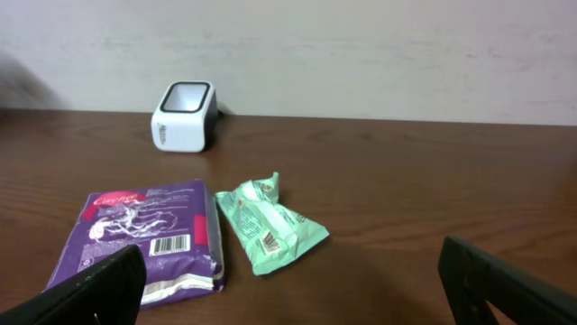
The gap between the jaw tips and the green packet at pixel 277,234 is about 0.194 m.
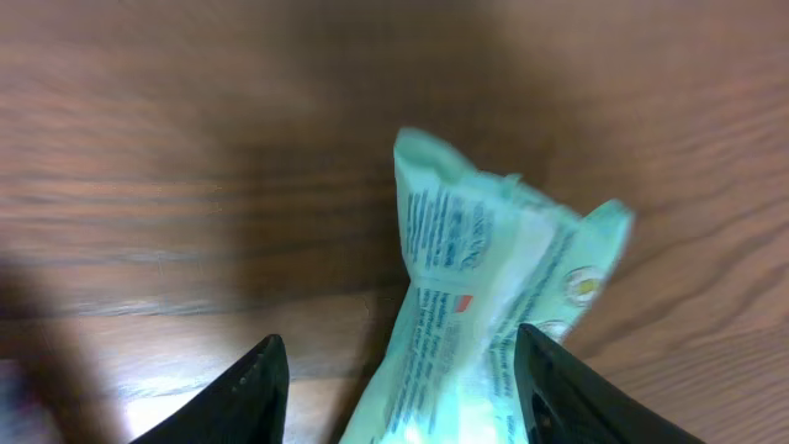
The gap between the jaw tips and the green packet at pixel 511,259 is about 0.045 m.
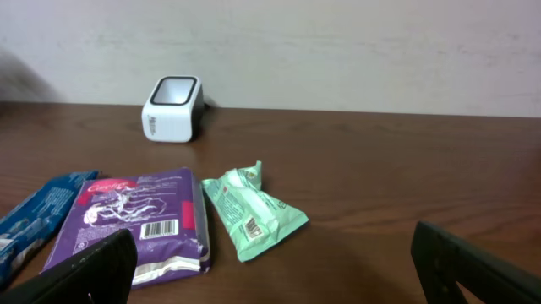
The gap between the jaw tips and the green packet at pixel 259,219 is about 0.194 m.
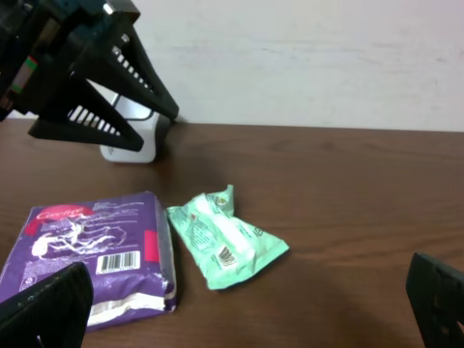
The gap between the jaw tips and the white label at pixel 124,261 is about 0.179 m.
